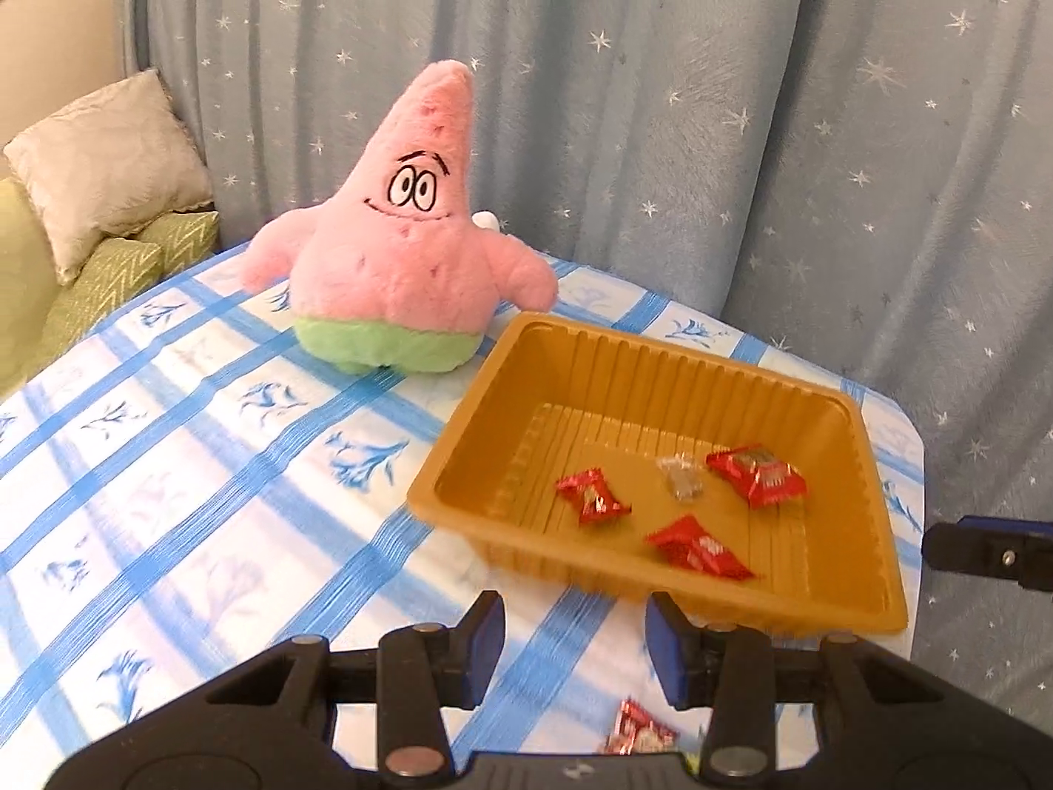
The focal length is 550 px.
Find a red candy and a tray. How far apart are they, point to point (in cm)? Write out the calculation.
Red candy: pixel (762, 479), depth ≈ 36.4 cm
Tray: pixel (564, 395), depth ≈ 42.8 cm
Offset across the image ≈ 15.1 cm
Depth offset = 42.8 - 36.4 = 6.4 cm
Distance = √(offset across the image² + depth offset²) = √(15.1² + 6.4²) = 16.4 cm
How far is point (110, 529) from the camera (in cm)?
28.5
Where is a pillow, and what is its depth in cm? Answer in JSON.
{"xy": [186, 238], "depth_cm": 78.9}
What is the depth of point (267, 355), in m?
0.428
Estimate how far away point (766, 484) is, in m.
0.363
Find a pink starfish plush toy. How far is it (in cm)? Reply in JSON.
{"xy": [397, 282], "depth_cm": 34.2}
